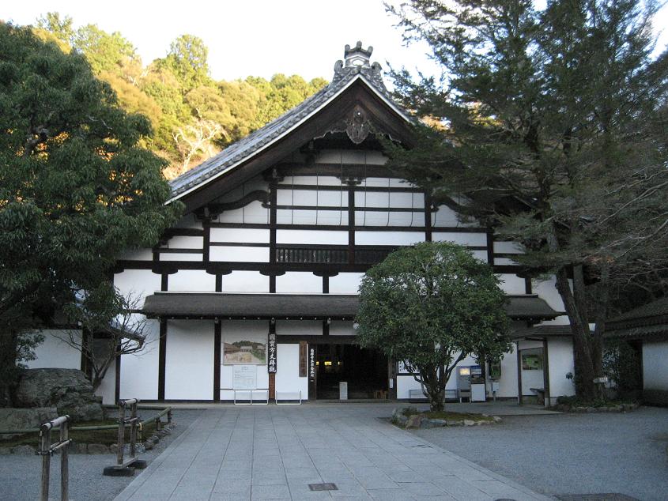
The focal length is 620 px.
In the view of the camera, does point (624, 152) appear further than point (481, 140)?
No

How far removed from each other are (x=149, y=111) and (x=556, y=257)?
30.8 m

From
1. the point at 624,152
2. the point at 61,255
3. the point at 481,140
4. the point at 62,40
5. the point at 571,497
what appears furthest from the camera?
the point at 62,40

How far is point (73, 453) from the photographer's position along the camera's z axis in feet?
32.4

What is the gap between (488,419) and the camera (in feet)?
44.9

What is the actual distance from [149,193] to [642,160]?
8.06 meters

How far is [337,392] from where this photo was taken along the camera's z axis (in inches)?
864

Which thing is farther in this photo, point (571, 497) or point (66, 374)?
point (66, 374)

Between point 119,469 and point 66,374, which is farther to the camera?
point 66,374

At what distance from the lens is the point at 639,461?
8969 millimetres

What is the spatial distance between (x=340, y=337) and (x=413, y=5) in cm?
992

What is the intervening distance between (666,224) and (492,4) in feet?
31.1

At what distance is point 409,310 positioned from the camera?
13.1 meters

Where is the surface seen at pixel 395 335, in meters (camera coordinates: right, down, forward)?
(1.34, 1.85, 13.48)

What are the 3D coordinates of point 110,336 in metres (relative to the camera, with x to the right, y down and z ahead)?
(-5.98, 2.29, 16.55)

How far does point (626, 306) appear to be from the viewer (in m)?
22.2

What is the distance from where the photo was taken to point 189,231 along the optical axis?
1912 cm

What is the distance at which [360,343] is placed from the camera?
14211mm

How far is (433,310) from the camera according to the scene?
13148 mm

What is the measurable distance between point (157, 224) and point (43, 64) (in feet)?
10.9

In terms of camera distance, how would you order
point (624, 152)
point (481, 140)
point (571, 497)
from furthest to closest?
point (481, 140) > point (624, 152) > point (571, 497)

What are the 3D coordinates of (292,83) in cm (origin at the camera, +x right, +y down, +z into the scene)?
(-326, -1301, 4822)

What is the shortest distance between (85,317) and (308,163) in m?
9.37
